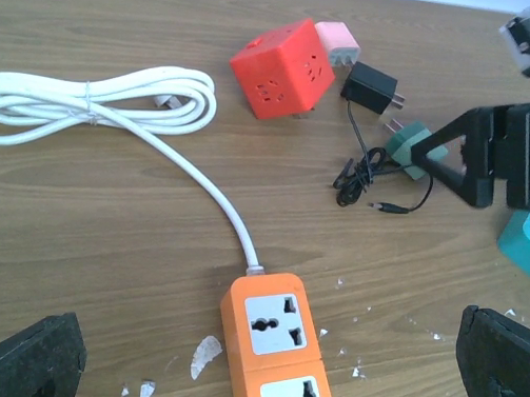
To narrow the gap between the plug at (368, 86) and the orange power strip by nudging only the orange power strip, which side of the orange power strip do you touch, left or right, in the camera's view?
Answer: left
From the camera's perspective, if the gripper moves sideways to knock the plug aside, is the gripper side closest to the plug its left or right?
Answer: right
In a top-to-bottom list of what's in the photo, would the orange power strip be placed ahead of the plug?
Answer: no
